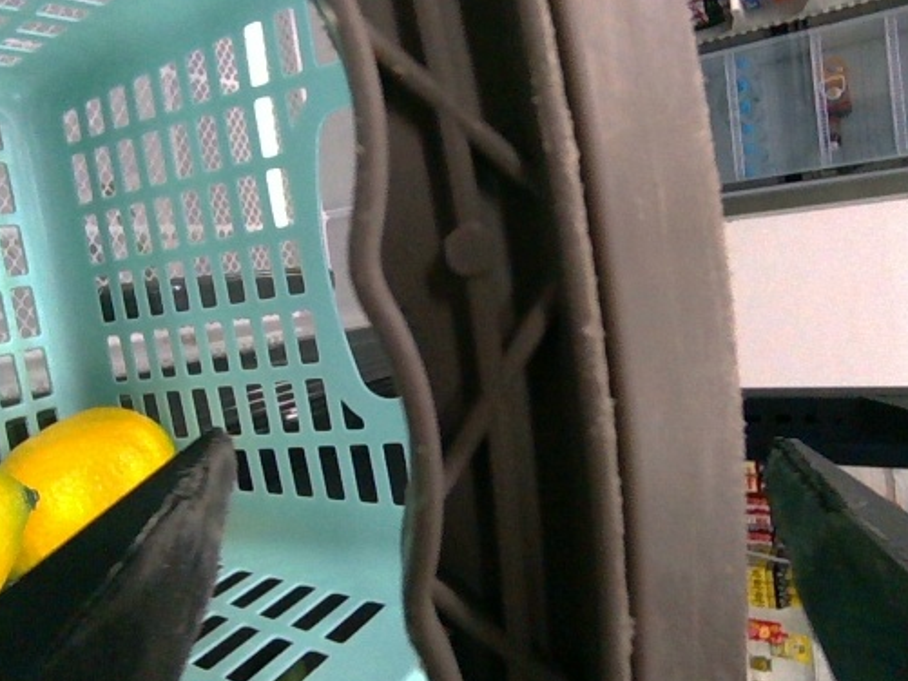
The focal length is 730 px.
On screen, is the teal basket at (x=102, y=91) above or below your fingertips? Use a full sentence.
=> In the image, the teal basket at (x=102, y=91) is above the fingertips.
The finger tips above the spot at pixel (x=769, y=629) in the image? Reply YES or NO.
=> YES.
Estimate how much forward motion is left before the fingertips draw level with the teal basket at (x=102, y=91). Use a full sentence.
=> In the pointing direction, the distance still to close between the jaws and the teal basket at (x=102, y=91) is 0.225 m.
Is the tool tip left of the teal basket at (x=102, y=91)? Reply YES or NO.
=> NO
